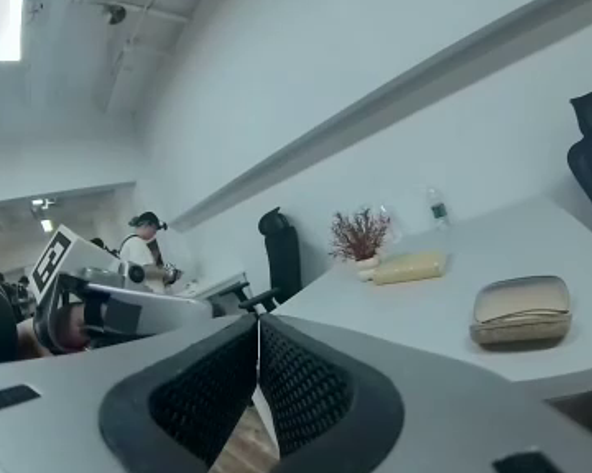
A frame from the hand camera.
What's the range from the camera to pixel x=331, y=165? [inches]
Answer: It's roughly 56.7 in from the lens.
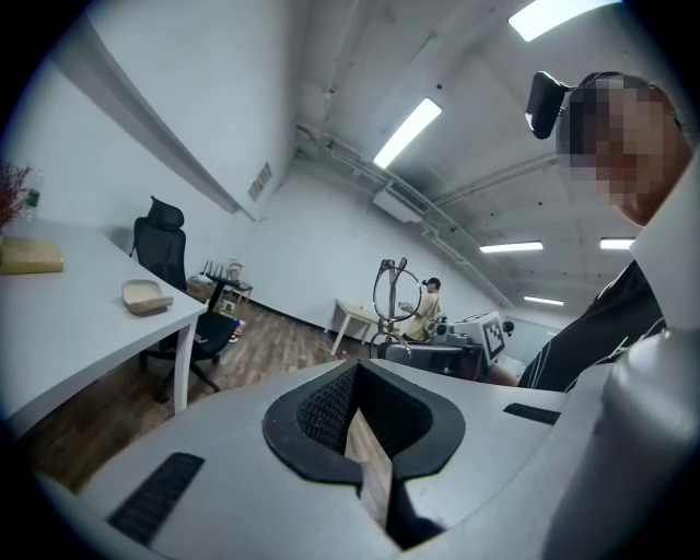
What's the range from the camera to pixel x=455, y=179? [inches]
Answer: It's roughly 91.0 in from the lens.
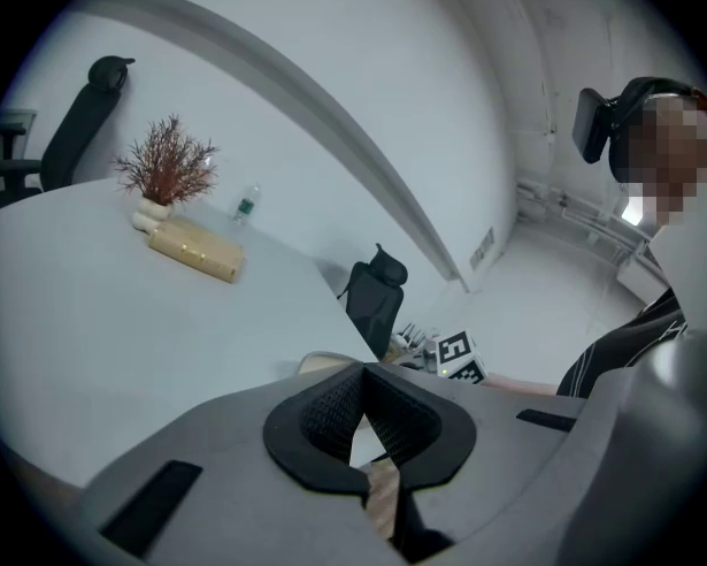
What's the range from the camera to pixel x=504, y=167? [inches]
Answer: It's roughly 51.9 in from the lens.
